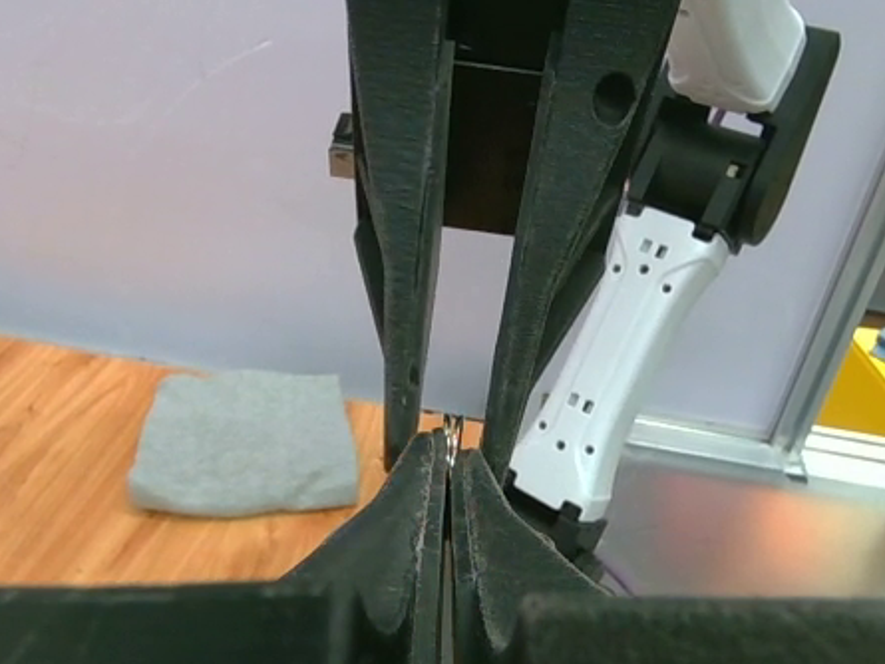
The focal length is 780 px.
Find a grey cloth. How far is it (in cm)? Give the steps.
Pixel: (233, 442)
Endpoints: (140, 444), (353, 444)
Span in the image = 353 − 140 = 213 px
Real span ≈ 18.8 cm
Distance = focal length × real span ÷ span in the image = 780 × 18.8 ÷ 213 = 68.8 cm
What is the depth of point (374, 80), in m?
0.149
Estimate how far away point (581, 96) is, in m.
0.146
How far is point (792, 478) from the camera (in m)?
0.778
